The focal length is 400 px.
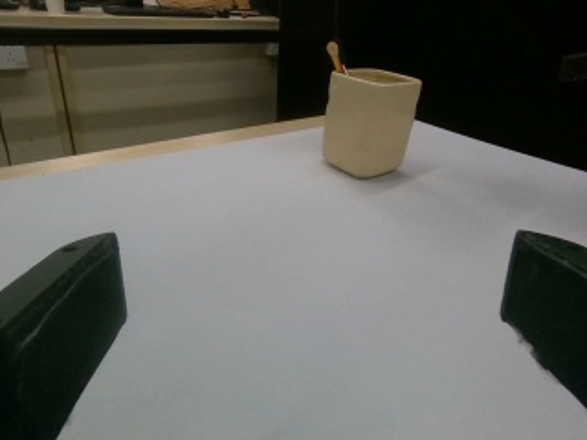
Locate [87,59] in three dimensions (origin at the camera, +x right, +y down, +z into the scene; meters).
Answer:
(-0.718, -0.559, 1.342)

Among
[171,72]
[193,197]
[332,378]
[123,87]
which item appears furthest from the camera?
[171,72]

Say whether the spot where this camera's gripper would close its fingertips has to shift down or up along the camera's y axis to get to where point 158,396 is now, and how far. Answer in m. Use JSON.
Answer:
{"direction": "down", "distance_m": 0.084}

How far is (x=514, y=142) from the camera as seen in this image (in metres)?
0.98

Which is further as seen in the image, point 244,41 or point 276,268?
point 244,41

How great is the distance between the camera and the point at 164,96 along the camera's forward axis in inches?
62.62

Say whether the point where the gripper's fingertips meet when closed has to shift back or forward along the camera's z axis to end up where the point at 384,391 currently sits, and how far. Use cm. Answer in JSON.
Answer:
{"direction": "forward", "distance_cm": 10.7}

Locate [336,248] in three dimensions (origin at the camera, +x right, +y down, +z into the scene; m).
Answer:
(0.036, 0.024, 0.341)

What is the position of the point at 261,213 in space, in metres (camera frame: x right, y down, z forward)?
(-0.031, -0.006, 0.381)

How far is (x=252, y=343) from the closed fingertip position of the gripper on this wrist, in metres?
0.14

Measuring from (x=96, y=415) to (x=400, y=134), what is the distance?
0.40 m

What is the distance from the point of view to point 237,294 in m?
0.28

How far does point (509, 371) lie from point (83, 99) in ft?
5.04

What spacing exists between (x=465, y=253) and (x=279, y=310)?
18.3 centimetres

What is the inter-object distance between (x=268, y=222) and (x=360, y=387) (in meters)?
0.18

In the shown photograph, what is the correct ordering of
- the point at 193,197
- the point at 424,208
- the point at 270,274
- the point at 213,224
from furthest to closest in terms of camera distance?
the point at 424,208 > the point at 193,197 > the point at 213,224 > the point at 270,274

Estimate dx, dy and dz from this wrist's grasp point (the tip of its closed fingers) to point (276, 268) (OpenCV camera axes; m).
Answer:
(-0.018, 0.030, 0.193)

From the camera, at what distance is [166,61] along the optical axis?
153.5 cm

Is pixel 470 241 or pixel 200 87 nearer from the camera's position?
pixel 470 241

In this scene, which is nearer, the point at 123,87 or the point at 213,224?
the point at 213,224

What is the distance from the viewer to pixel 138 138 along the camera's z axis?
1589 mm

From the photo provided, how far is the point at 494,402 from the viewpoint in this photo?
0.728ft

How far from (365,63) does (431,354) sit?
4.321 feet

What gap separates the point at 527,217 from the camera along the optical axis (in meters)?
0.43

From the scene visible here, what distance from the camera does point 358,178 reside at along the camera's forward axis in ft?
1.55

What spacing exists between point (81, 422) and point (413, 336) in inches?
7.66

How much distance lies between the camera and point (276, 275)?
0.981 ft
